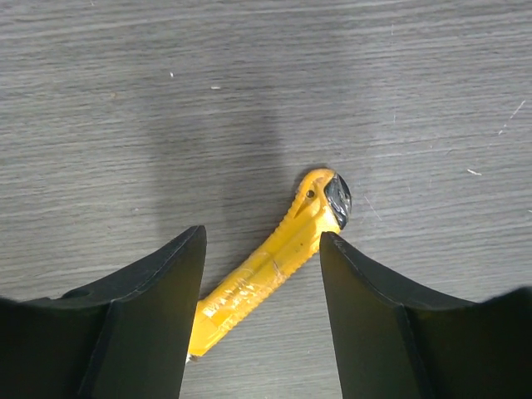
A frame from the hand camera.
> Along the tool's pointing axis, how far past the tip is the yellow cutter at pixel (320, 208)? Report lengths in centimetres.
1.9
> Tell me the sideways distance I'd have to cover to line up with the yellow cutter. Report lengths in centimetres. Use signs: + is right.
2.9
